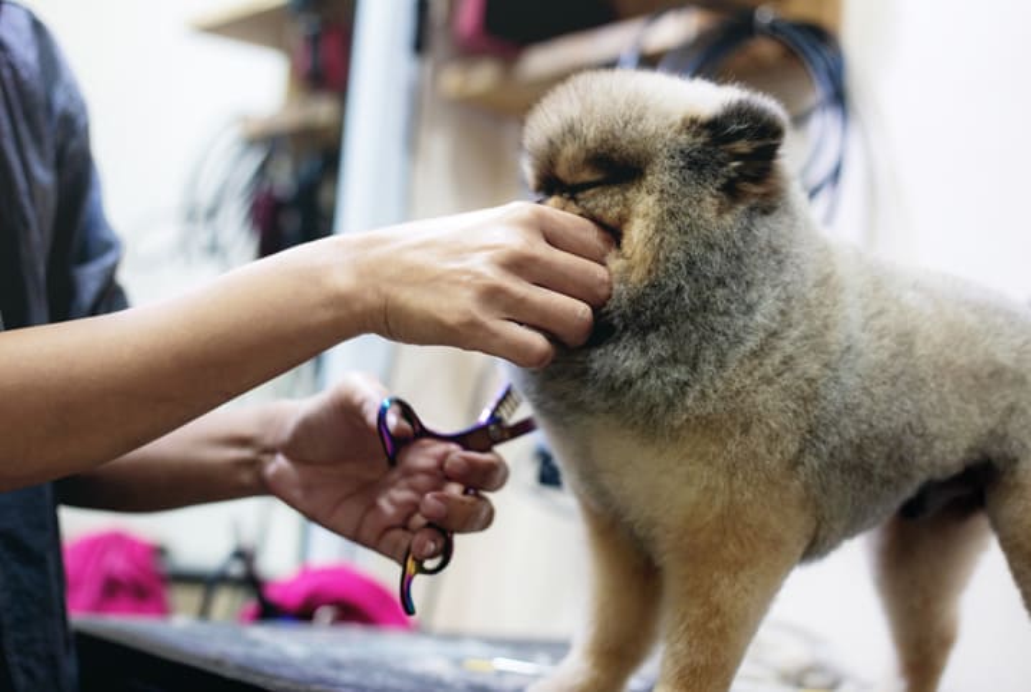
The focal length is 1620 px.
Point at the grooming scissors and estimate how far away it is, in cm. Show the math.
Position in the image: (465, 440)
Edge pixels: (405, 612), (509, 385)
Span in the image = √((509 − 405)² + (612 − 385)²) = 250 px
Actual span ≈ 11.0 cm
Depth = focal length × actual span / span in the image = 1620 × 11.0 / 250 = 71.3 cm
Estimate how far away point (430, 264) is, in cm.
61.8
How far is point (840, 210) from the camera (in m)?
0.989
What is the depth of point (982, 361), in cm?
65.0
